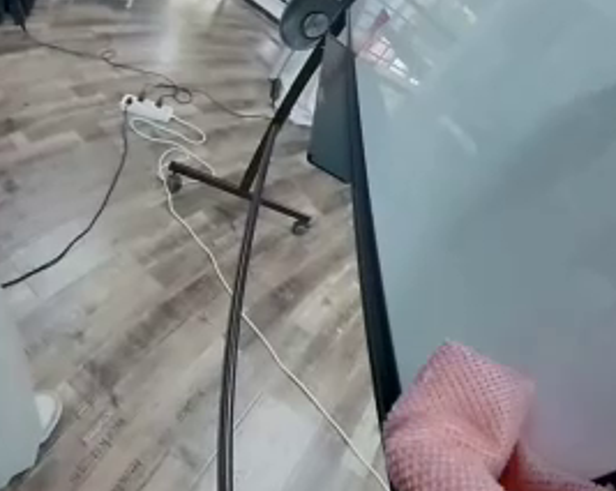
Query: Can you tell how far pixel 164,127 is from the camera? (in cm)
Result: 169.6 centimetres.
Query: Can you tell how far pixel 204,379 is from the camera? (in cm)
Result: 100.1 centimetres.
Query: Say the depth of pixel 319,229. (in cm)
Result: 168.4 centimetres.
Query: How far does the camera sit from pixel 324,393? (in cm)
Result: 109.3 centimetres.
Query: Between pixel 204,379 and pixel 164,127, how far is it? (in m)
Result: 1.180 metres.
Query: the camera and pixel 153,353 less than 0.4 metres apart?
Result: No.
